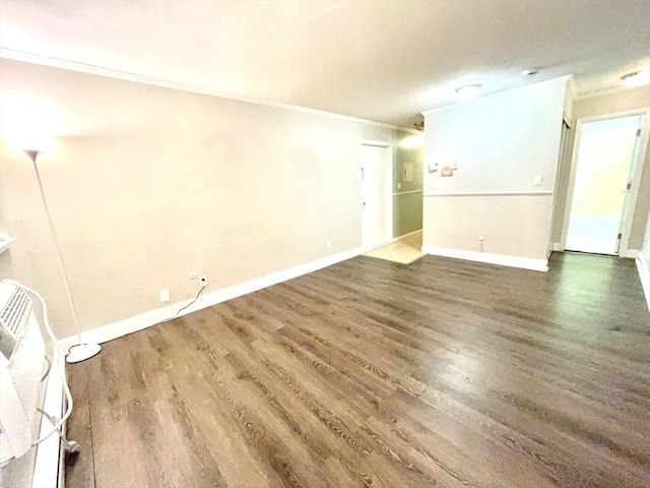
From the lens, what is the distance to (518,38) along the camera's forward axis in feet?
7.11

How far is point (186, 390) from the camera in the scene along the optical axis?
184cm

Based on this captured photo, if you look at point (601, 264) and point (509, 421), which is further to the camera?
point (601, 264)

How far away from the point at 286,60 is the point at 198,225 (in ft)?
6.33

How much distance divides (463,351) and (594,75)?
11.8 ft

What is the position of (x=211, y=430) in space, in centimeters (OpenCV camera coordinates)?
(-65, 106, 152)

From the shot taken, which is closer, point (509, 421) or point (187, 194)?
point (509, 421)

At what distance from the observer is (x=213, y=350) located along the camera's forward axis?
7.52ft

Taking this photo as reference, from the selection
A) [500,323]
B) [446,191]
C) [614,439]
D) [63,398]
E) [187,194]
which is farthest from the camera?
[446,191]

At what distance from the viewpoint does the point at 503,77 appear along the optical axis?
10.1ft

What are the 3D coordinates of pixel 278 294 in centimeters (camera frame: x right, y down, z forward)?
(-60, 65, 343)

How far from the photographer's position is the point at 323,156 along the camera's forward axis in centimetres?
423

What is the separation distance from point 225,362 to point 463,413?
5.56ft

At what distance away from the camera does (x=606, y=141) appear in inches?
264

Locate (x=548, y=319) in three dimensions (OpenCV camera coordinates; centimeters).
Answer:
(207, 70, 246)

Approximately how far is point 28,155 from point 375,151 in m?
4.71

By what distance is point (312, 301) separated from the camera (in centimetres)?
316

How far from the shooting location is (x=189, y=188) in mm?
2943

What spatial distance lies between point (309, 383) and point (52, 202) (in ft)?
8.46

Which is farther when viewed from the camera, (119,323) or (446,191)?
(446,191)

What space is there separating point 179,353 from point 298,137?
307 centimetres

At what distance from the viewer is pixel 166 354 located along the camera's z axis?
7.45 ft

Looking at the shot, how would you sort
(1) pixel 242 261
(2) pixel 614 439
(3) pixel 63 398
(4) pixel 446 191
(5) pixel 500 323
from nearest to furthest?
1. (2) pixel 614 439
2. (3) pixel 63 398
3. (5) pixel 500 323
4. (1) pixel 242 261
5. (4) pixel 446 191
